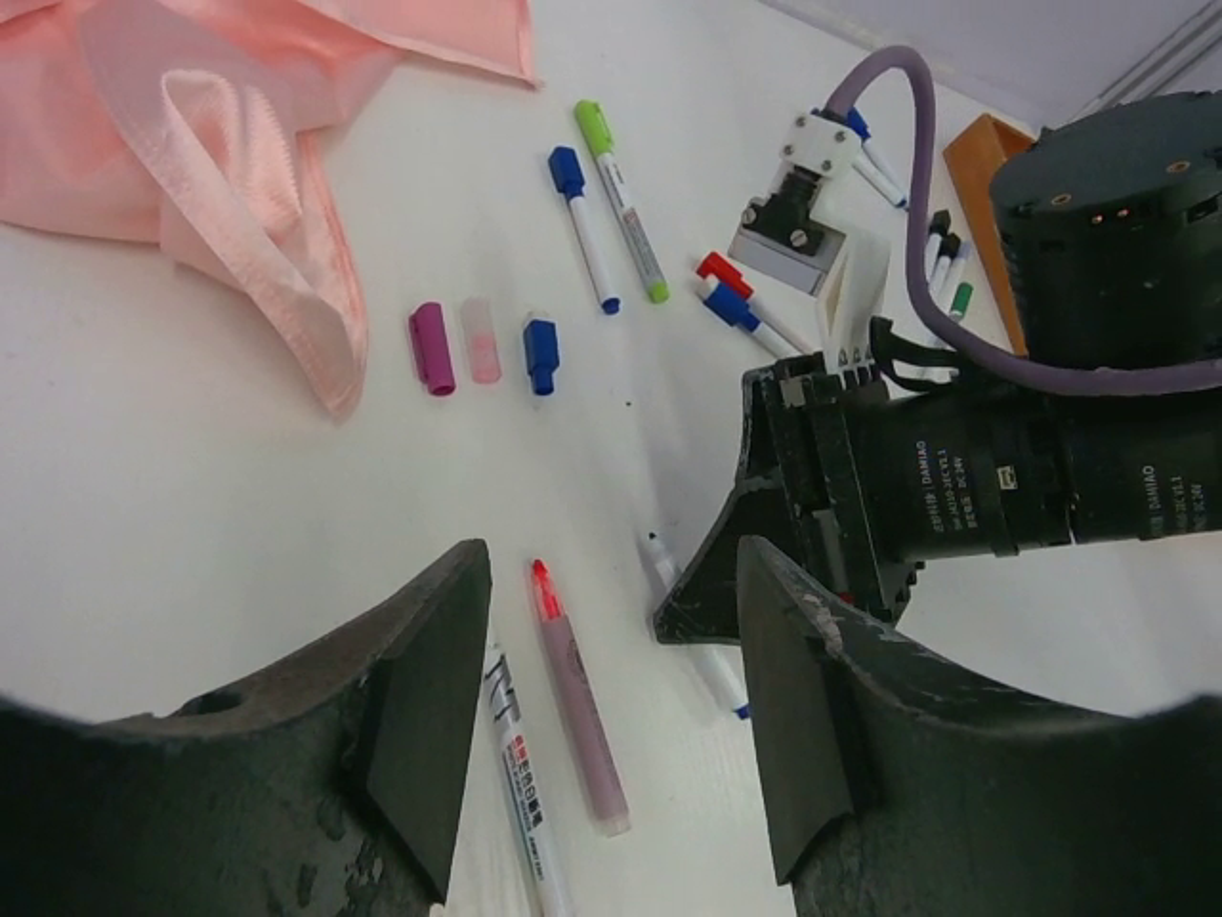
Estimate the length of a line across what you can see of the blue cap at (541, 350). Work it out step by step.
Real size ≈ 3.6 cm
Opposite edges: (541, 319), (541, 394)
Size in pixels = 394 - 319 = 75 px
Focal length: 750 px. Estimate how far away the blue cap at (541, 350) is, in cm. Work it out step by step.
Depth = focal length * real size / size in pixels = 750 * 3.6 / 75 = 36.0 cm
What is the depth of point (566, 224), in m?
0.40
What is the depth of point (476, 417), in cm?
32.2
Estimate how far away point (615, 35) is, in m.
0.51
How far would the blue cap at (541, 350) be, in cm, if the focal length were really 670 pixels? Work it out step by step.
Depth = focal length * real size / size in pixels = 670 * 3.6 / 75 = 32.2 cm
